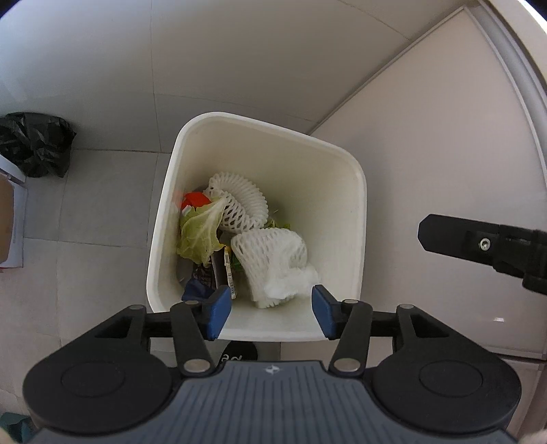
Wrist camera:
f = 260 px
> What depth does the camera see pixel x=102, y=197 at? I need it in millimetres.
527
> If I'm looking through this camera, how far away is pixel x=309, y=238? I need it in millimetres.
345
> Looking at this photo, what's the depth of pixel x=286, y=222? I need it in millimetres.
410
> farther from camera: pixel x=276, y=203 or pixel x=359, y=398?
pixel x=276, y=203
